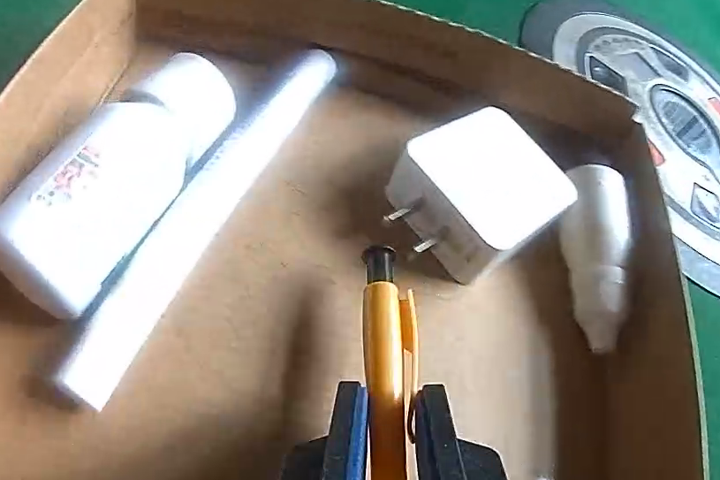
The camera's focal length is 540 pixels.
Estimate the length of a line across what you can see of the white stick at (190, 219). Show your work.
Physical size ≈ 1.5 cm
Edges: (170, 205), (215, 236)
Size in pixels = sqrt((215 - 170)^2 + (236 - 205)^2) = 55 px
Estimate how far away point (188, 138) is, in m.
0.14
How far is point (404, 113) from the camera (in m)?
0.20
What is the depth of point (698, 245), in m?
0.23
